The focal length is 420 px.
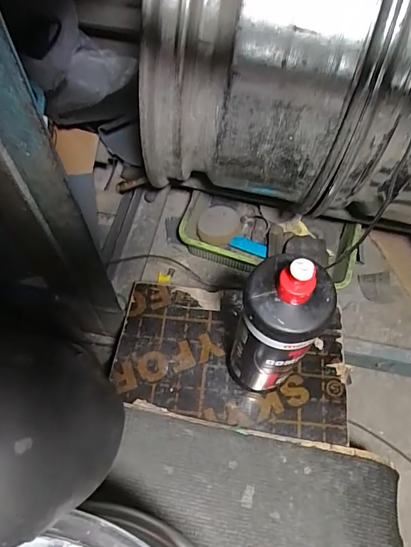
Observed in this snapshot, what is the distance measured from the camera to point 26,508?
8.46 inches

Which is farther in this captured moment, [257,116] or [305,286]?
[257,116]

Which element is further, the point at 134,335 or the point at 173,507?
the point at 134,335

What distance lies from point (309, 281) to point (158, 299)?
32.0 cm

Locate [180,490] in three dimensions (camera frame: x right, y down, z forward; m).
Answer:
(-0.029, 0.253, 0.486)

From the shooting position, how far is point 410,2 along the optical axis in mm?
374

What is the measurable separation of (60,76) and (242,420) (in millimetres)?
845

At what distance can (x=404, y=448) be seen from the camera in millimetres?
692

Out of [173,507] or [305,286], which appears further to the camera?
[173,507]

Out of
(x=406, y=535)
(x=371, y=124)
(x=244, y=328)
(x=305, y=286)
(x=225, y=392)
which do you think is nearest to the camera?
(x=305, y=286)

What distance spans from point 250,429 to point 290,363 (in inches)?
5.95

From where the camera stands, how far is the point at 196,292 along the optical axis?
622 mm

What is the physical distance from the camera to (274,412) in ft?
1.775

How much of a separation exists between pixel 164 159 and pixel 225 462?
0.385m

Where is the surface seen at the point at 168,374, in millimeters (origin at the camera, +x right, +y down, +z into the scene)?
(-49, 134, 560)

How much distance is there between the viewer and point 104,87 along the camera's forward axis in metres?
1.019

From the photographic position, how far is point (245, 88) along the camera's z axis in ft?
1.630

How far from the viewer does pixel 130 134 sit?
0.688m

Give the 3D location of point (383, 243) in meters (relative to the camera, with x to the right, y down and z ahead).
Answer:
(0.363, -0.061, 0.857)

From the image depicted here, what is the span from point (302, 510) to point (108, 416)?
1.081 ft

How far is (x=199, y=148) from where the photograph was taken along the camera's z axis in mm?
531

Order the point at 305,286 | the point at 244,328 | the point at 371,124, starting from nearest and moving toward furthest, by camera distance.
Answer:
the point at 305,286 < the point at 244,328 < the point at 371,124

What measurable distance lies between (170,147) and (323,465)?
0.429m
